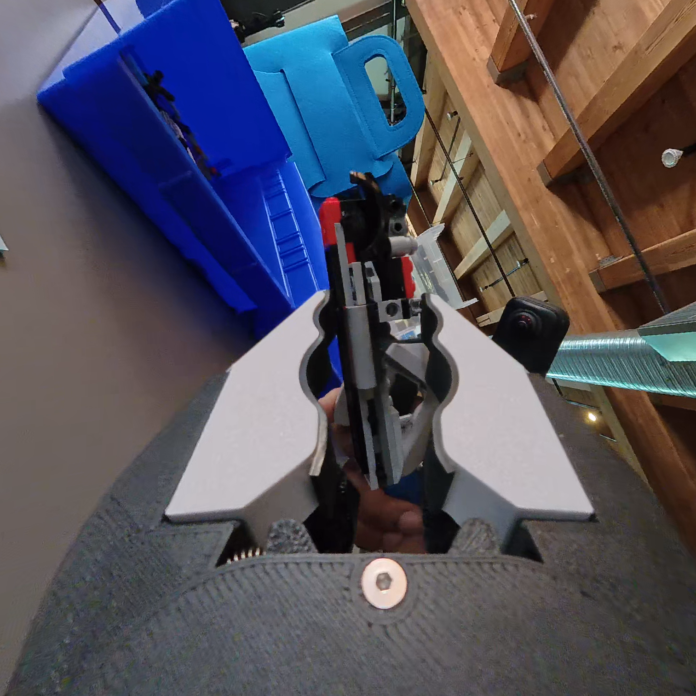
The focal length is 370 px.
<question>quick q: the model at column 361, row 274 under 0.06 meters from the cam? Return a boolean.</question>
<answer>False</answer>
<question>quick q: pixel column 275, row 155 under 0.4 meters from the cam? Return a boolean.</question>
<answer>False</answer>
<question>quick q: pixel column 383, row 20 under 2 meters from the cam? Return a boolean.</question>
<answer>False</answer>
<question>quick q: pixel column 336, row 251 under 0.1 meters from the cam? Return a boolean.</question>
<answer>False</answer>
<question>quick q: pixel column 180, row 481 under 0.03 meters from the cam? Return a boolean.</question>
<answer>False</answer>
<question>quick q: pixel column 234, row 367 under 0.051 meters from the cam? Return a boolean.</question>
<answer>False</answer>
